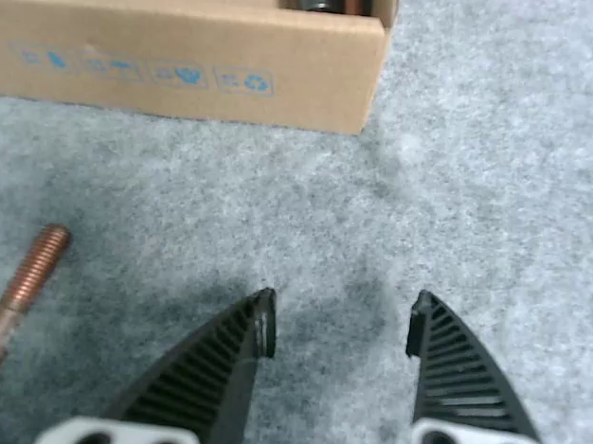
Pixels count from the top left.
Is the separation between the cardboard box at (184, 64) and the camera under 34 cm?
yes
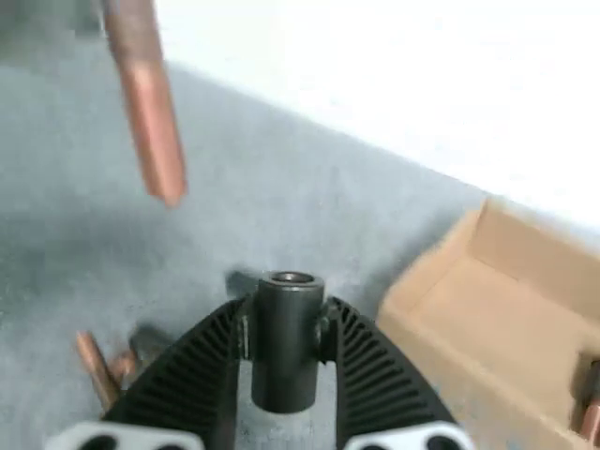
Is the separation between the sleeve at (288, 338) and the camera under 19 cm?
yes
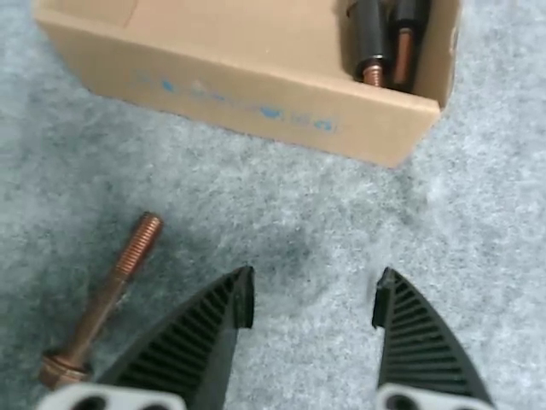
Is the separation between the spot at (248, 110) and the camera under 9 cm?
no
